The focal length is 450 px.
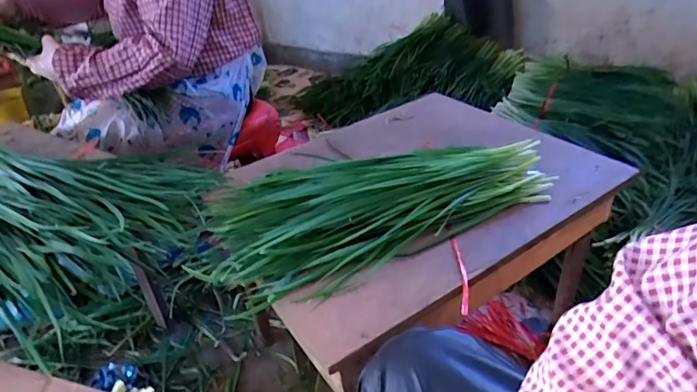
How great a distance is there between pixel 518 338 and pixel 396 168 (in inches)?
19.48

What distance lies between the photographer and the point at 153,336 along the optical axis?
1.022 m

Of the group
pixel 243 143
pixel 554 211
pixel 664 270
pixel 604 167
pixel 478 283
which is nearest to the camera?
pixel 664 270

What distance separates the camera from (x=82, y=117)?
1064mm

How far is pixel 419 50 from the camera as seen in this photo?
165.8 cm

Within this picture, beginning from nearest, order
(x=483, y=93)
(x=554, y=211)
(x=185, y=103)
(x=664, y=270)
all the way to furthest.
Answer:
(x=664, y=270) → (x=554, y=211) → (x=185, y=103) → (x=483, y=93)

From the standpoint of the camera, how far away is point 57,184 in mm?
736

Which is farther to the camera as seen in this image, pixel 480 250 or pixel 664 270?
pixel 480 250

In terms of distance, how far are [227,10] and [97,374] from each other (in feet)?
2.710

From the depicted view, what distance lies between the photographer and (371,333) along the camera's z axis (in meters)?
0.507

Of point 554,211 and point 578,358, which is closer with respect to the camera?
point 578,358

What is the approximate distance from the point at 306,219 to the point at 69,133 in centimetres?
77.2

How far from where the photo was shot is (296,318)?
1.739 ft

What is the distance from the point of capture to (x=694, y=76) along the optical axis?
4.640 feet

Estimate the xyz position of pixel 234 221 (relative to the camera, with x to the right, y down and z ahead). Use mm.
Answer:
(-169, 38, 665)

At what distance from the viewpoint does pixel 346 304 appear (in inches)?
21.22

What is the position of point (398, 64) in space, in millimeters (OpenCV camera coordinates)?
(190, -498, 1695)

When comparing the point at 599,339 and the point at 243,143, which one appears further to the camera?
the point at 243,143

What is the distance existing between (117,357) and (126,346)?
28mm

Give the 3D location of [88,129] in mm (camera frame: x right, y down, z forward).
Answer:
(-625, -159, 1079)

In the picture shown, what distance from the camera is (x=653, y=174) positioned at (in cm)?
110.2

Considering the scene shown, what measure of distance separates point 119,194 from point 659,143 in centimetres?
132.3

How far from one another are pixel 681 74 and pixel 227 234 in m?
1.513
